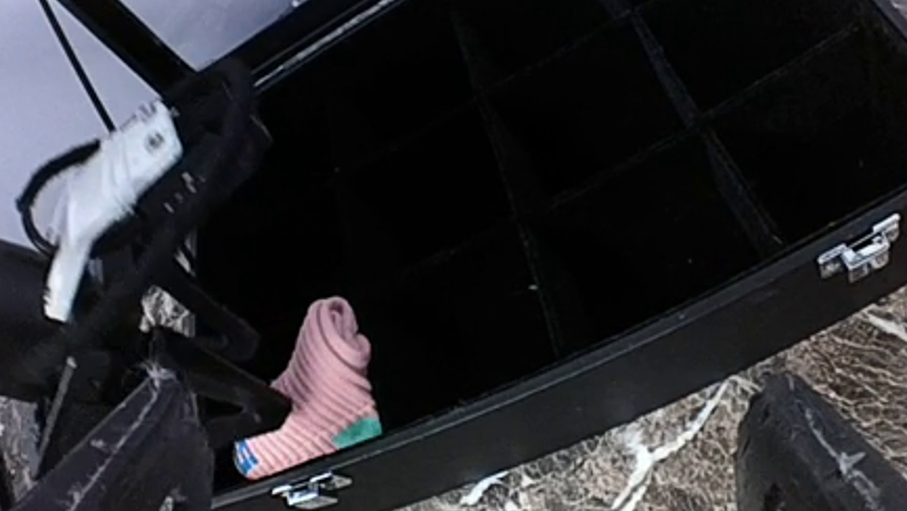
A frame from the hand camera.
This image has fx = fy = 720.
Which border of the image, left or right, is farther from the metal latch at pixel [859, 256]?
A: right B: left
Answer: B
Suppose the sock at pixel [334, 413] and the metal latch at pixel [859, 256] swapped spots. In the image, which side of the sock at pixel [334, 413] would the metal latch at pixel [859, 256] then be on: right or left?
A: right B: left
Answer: B
